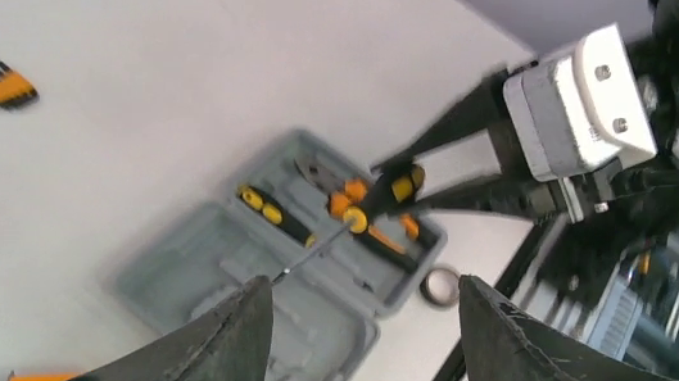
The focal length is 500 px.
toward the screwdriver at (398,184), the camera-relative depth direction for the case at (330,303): closer
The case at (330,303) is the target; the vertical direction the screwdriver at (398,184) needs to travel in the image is down.
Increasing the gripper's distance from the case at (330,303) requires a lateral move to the right.
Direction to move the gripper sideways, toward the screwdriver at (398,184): right.
